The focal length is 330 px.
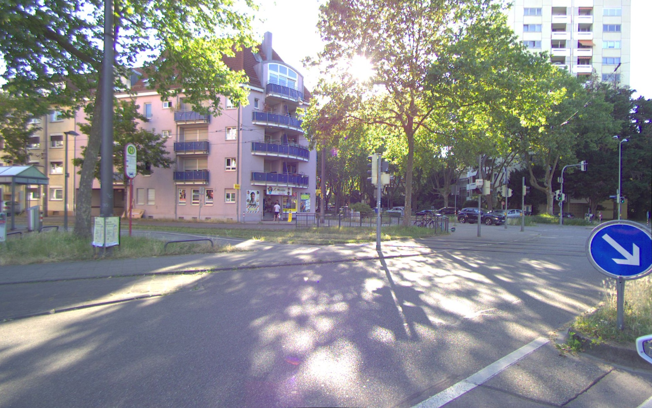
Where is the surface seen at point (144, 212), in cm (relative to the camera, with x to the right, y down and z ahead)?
(-1839, 56, 3341)

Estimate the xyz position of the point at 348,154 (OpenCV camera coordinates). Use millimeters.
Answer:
(2724, -6751, 45278)

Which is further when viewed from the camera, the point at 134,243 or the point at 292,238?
the point at 292,238

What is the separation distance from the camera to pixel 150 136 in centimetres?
2990

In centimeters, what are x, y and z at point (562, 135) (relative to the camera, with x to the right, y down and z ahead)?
(2444, -709, 3487)

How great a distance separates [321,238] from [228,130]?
2012cm

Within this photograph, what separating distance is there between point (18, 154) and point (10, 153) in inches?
48.9

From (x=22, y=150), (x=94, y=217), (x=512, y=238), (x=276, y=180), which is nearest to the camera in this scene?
(x=94, y=217)

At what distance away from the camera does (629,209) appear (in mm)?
60260

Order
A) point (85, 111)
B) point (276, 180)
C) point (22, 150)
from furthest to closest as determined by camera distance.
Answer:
point (22, 150), point (276, 180), point (85, 111)

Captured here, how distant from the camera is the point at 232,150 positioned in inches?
1210

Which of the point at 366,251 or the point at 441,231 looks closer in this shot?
the point at 366,251

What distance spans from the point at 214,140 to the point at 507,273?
28.7 meters

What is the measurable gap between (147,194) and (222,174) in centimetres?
878

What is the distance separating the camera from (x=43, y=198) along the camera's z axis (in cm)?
3367

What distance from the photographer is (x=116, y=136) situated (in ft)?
90.0

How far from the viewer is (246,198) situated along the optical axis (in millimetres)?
31110

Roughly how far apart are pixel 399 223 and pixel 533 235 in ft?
23.9

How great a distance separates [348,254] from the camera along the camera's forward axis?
10.6 metres

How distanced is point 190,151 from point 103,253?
23.5 m

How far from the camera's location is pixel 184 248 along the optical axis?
1138 centimetres

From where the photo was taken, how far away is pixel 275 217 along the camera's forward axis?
107 ft

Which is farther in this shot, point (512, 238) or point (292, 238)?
point (512, 238)
